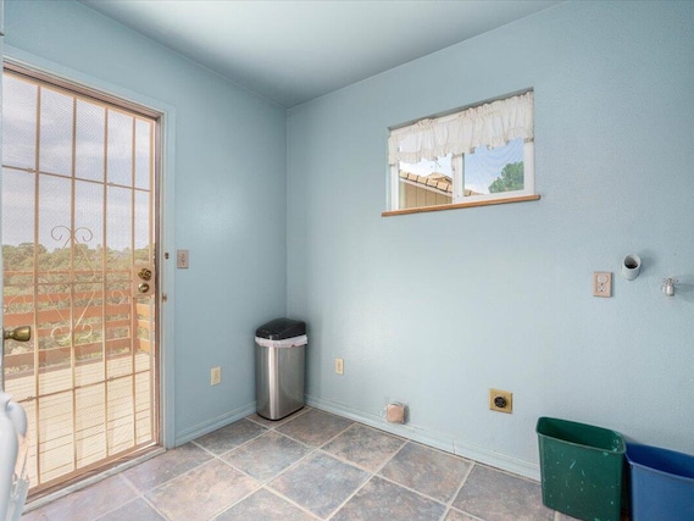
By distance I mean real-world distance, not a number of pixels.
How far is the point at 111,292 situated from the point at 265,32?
5.39 ft

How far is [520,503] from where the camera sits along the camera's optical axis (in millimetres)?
1534

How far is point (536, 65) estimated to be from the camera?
173cm

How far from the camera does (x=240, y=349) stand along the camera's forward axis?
2412 millimetres

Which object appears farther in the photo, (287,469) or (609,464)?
(287,469)

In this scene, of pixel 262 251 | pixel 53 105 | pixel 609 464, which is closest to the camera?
pixel 609 464

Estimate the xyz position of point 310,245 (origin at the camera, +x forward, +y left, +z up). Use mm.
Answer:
(2647, 281, 112)

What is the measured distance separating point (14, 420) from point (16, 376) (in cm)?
127

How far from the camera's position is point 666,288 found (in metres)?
1.40

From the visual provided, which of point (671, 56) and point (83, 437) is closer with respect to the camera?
point (671, 56)

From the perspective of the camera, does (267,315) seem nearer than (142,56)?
No

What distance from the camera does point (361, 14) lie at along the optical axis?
173 cm

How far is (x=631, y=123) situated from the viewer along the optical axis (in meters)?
1.51

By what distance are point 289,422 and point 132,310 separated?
48.6 inches

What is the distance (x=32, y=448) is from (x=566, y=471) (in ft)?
7.93

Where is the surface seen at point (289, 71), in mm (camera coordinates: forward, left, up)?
(2252, 375, 1240)

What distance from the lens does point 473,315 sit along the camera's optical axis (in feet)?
6.28

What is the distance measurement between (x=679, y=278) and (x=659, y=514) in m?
0.91

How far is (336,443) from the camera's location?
2077mm

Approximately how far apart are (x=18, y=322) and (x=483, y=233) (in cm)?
229

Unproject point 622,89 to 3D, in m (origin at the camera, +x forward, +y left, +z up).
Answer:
(1.53, -1.24, 0.77)

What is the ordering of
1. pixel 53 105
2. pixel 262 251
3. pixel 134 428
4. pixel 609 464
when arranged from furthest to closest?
pixel 262 251
pixel 134 428
pixel 53 105
pixel 609 464

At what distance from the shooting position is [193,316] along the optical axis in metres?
2.13
